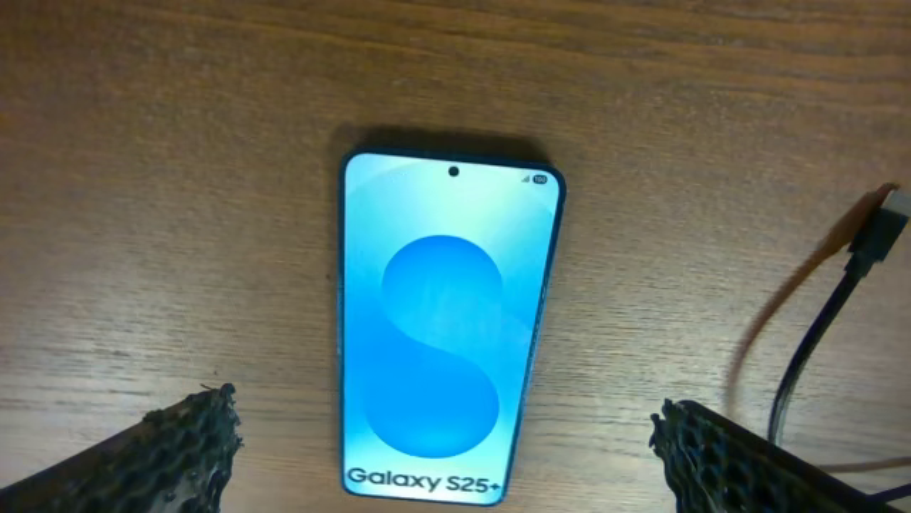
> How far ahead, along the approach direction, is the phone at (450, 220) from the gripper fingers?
8 centimetres
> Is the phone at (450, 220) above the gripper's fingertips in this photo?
yes
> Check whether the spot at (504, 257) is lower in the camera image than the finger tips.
no
